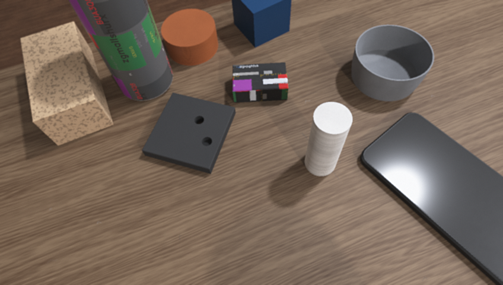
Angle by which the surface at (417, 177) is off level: 0°
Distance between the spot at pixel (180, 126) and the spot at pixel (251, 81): 0.077 metres
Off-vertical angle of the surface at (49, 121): 0°
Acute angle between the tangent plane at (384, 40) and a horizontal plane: 85°
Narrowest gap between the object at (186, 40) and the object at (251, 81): 0.036 metres
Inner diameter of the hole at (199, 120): 0.009 metres
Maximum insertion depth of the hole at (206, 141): 0.006 metres
